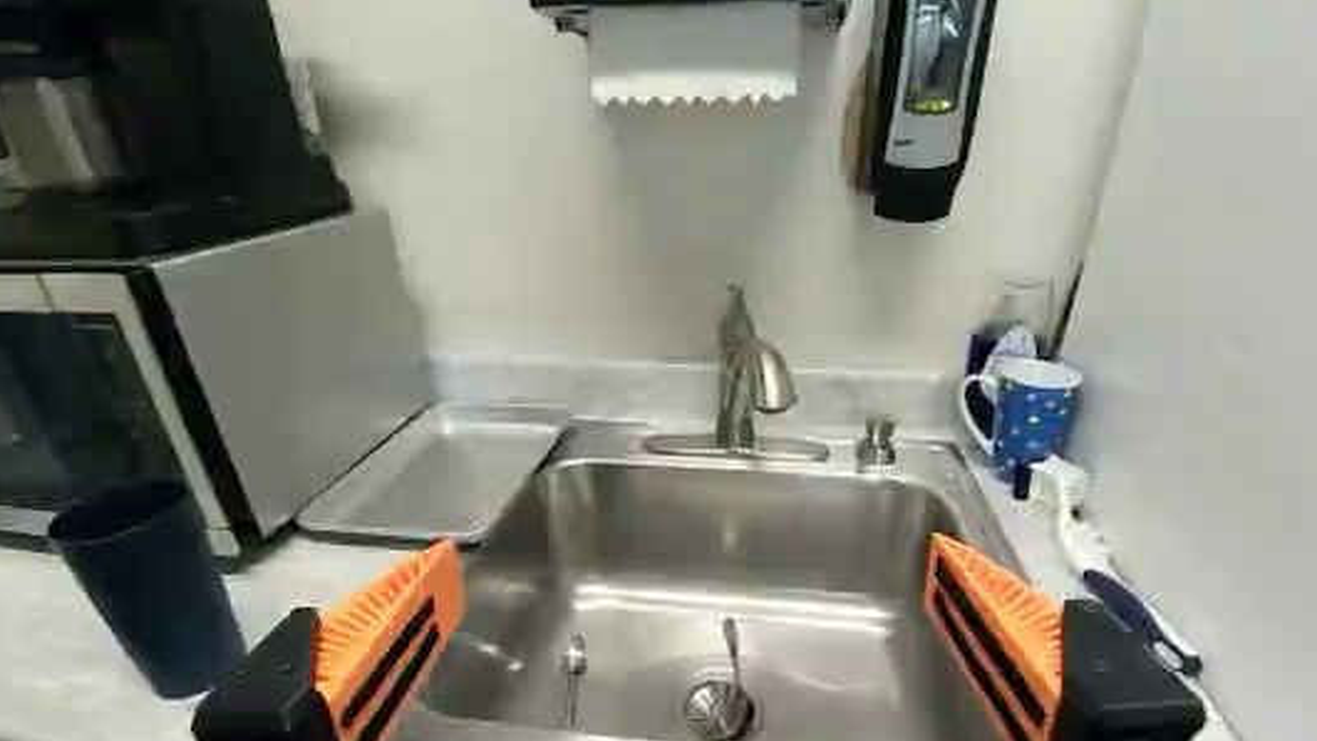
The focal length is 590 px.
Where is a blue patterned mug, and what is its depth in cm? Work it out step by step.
Location: (1033, 395)
Edge pixels: (974, 435), (1081, 379)
Apparent span = sqrt((1081 - 974)^2 + (435 - 379)^2) = 121 px
Physical span ≈ 13.2 cm
Distance from the camera = focal length * physical span / apparent span = 590 * 13.2 / 121 = 64.4 cm
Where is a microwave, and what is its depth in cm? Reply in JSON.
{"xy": [246, 370], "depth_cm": 55.6}
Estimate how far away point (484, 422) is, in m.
0.86
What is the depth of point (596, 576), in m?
0.81
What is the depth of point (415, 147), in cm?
77.1
